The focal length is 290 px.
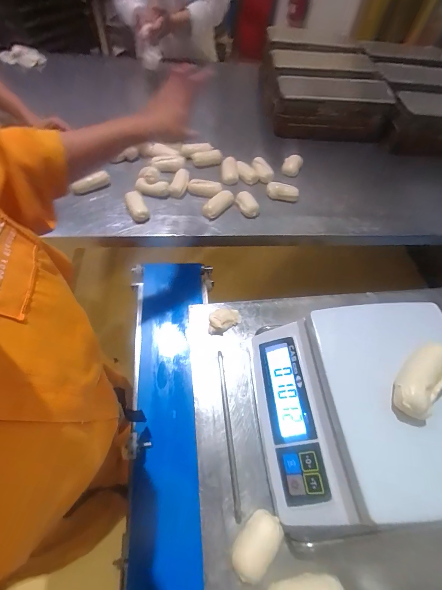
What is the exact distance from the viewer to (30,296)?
0.222 metres

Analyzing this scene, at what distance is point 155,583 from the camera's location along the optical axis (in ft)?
1.628

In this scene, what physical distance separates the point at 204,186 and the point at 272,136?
413 mm

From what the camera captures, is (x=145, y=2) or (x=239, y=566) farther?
(x=145, y=2)

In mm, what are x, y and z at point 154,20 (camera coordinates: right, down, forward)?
(-233, -957, 995)

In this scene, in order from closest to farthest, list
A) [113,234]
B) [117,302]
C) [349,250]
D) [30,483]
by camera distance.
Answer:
1. [30,483]
2. [113,234]
3. [117,302]
4. [349,250]

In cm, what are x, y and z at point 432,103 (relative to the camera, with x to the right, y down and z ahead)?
(63.7, -57.6, 85.9)

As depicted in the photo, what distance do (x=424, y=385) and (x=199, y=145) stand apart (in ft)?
2.705

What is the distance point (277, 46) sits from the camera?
3.423ft

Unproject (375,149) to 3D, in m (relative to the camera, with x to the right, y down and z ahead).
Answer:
(0.519, -0.489, 0.955)

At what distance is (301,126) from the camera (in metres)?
0.914

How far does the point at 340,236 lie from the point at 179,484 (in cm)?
69.0

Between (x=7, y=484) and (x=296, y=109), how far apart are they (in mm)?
1052

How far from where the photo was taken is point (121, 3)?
1.143m

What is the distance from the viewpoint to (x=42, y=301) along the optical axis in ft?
0.760

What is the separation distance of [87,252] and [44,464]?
62.6 centimetres

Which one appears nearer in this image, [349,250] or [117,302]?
[117,302]

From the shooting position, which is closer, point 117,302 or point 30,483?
point 30,483

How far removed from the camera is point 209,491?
0.376 m

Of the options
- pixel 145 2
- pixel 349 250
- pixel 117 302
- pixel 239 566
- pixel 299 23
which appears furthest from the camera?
pixel 299 23

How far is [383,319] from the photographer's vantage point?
374 millimetres

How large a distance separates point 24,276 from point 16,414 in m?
0.101

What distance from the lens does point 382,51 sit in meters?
1.081
